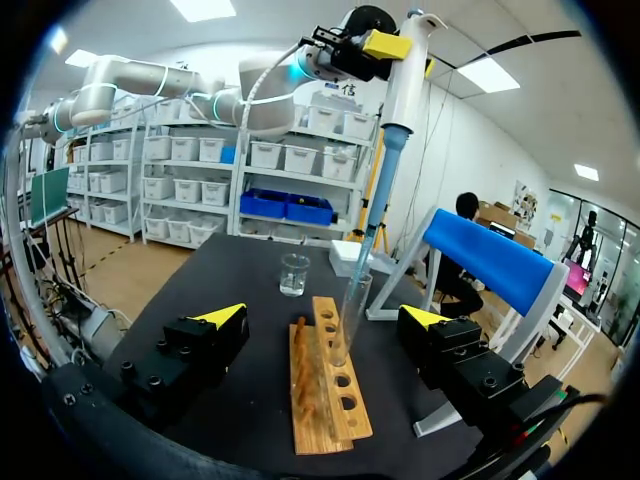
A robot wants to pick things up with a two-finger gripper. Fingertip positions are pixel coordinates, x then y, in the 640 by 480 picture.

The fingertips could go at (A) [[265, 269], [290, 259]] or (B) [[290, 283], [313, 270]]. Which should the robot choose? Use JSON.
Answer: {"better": "B", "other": "slips"}

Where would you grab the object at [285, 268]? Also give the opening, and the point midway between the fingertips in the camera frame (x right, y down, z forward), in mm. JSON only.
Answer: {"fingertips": [[276, 268], [312, 274]], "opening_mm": 83, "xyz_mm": [-69, 84, 473]}

